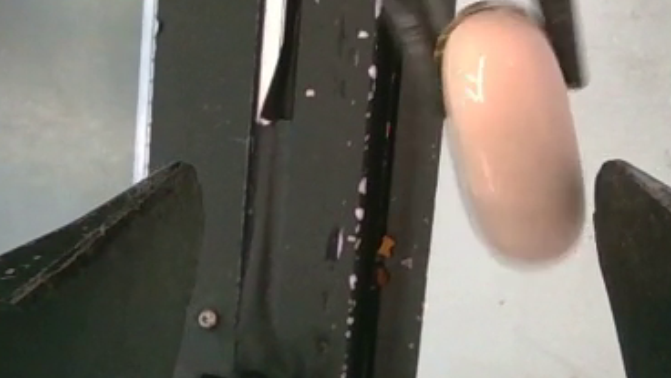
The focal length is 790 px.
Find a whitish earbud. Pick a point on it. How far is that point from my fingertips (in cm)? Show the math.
Where the fingertips would meet: at (394, 178), depth ≈ 14.9 cm
Whitish earbud: at (502, 81), depth ≈ 14.8 cm
Ahead = object depth − fingertip depth = 14.8 − 14.9 = -0.1 cm
Right of the fingertips ≈ 2.0 cm
Down from the fingertips ≈ -1.8 cm
Total distance = √(ahead² + right² + down²) = √((-0.1)² + 2.0² + (-1.8)²) = 2.7 cm
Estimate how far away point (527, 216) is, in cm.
15.1
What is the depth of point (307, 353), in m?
0.385
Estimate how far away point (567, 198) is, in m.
0.153
